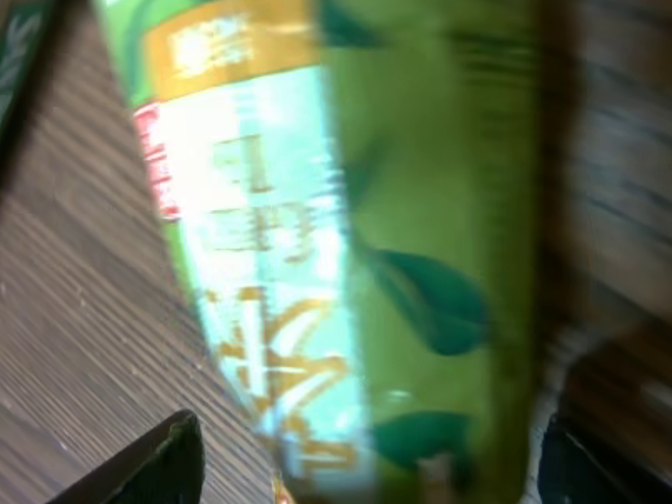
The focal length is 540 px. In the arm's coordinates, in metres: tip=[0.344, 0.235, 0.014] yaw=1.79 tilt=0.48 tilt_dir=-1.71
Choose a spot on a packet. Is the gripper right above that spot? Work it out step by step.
Packet: at (324, 65)
Where the gripper would land: (367, 443)
Offset right in the image ≈ 0.004 m
Offset up in the image ≈ 0.061 m
Image right, in the arm's axes = (cos(yaw), sin(yaw)) = (cos(1.79), sin(1.79)) = (-0.217, 0.976)
Image up, in the arm's axes = (-sin(yaw), cos(yaw)) = (-0.976, -0.217)
Move = offset right * image right + offset up * image up = 0.004 * (-0.217, 0.976) + 0.061 * (-0.976, -0.217) = (-0.060, -0.009) m
Goal = tip + move = (0.344, 0.235) + (-0.060, -0.009) = (0.284, 0.226) m
Distance to move = sqrt((-0.060)^2 + (-0.009)^2) = 0.061 m
Lined up (within 0.02 m)? 0.061 >= 0.02, so no
